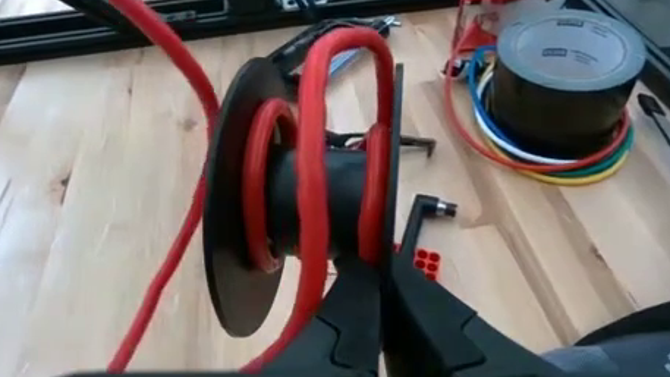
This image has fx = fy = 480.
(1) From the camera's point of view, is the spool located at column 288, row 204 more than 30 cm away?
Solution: no
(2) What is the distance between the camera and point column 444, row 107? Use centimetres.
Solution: 44.7 cm
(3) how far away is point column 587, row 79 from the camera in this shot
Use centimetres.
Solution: 34.9 cm
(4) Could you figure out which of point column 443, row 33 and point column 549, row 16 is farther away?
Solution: point column 443, row 33
